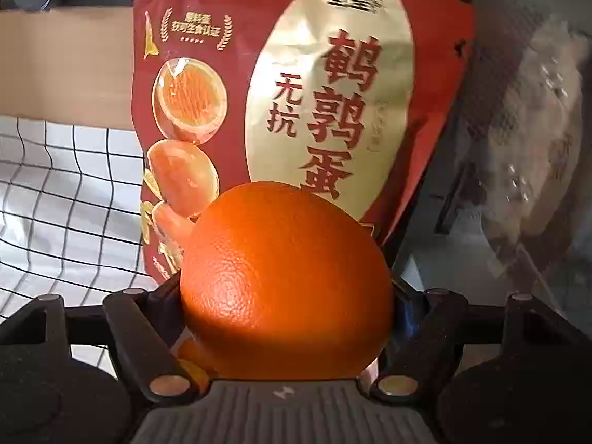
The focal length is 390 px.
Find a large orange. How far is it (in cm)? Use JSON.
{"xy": [286, 282], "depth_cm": 9.4}
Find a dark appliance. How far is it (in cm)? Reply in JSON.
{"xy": [581, 142], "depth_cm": 15.8}
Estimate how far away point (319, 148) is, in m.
0.289
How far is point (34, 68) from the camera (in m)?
0.385
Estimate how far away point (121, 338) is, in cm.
7.0
